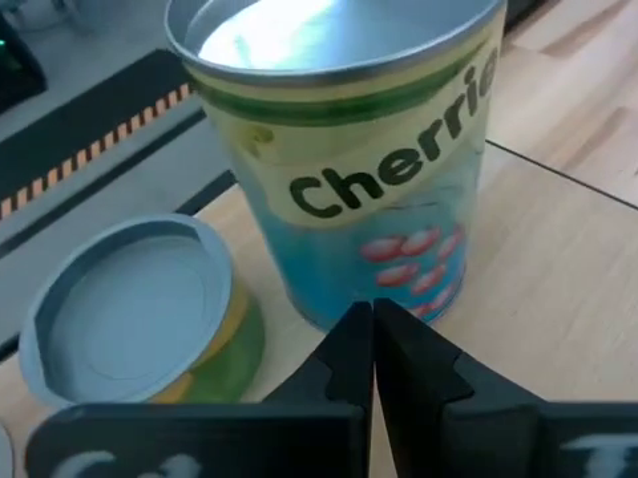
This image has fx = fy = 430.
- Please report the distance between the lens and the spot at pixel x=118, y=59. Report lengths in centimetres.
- Roughly 222.1 cm from the viewpoint.
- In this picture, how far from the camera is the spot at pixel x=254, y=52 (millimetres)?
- Roughly 92 mm.
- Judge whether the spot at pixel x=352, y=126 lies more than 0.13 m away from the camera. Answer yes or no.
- no
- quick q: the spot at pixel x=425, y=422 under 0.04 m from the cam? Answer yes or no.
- no
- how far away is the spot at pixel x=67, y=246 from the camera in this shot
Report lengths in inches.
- Approximately 58.6 in.
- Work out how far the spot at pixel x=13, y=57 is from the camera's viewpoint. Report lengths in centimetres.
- Approximately 219.6 cm.
